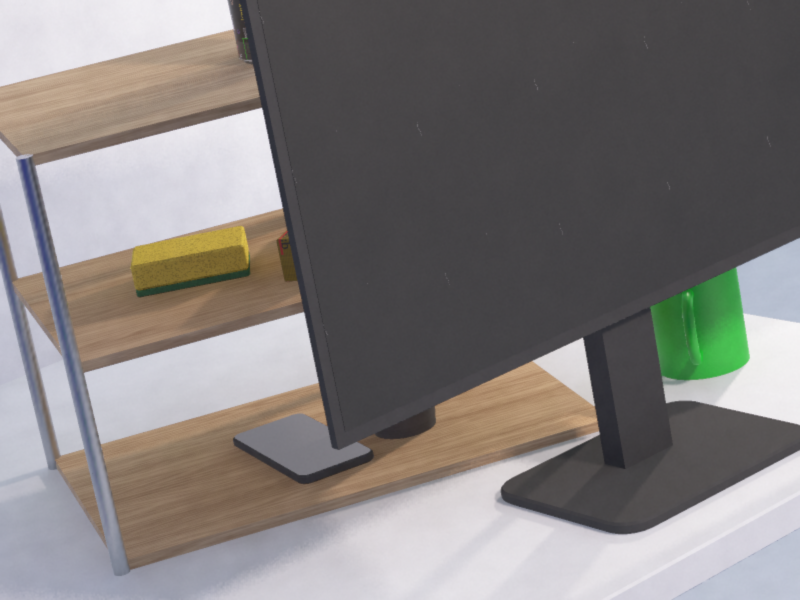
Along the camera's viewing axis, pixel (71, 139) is two hundred nine centimetres out.
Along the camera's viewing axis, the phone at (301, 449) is two hundred thirty-two centimetres out.
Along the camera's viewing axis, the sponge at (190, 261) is two hundred twenty-five centimetres out.
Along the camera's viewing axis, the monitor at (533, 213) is two hundred four centimetres out.
